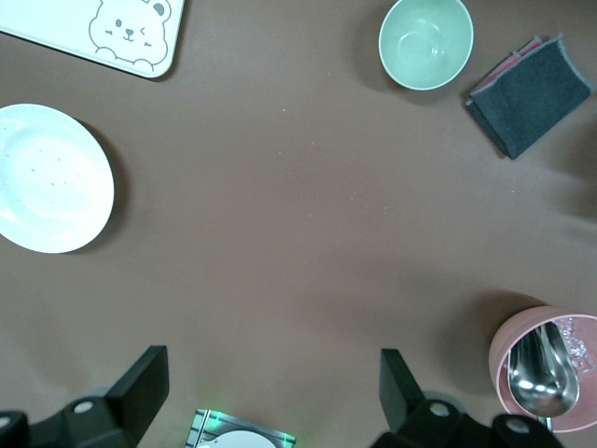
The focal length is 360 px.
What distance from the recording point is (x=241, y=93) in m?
0.534

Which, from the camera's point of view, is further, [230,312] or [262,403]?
[262,403]

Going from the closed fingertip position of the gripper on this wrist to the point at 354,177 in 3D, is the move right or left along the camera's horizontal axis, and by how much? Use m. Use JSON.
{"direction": "right", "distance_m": 0.093}

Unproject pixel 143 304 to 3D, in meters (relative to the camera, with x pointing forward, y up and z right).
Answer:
(0.623, -0.138, -0.274)

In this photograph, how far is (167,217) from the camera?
23.00 inches

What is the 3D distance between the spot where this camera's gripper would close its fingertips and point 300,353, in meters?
0.500

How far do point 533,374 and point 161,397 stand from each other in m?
0.606

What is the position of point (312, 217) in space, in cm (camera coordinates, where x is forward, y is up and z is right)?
(57.5, 1.3, 1.8)

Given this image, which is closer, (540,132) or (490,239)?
(540,132)

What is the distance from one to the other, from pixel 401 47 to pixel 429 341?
0.471 meters

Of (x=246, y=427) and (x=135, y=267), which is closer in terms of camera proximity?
(x=135, y=267)

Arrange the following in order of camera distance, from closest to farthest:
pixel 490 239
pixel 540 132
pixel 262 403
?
pixel 540 132 < pixel 490 239 < pixel 262 403

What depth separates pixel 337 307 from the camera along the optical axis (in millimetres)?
612

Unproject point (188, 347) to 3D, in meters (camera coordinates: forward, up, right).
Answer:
(0.641, -0.218, -0.200)

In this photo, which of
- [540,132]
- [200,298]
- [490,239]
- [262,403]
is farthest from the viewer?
[262,403]

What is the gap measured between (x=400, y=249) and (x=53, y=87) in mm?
591

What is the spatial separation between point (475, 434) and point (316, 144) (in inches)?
19.03

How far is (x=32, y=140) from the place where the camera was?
553 millimetres

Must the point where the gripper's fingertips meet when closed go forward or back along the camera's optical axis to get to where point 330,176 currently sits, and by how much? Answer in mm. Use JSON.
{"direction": "forward", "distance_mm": 395}

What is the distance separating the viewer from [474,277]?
0.590 m

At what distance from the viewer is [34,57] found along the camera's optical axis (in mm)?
531

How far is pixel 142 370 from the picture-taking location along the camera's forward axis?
127 millimetres

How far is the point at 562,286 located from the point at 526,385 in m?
0.171

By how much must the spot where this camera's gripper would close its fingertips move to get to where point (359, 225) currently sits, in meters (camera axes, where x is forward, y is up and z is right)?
(0.412, 0.060, 0.104)

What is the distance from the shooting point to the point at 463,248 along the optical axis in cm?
57.9

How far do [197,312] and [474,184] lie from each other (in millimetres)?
500

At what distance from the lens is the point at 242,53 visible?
520 mm
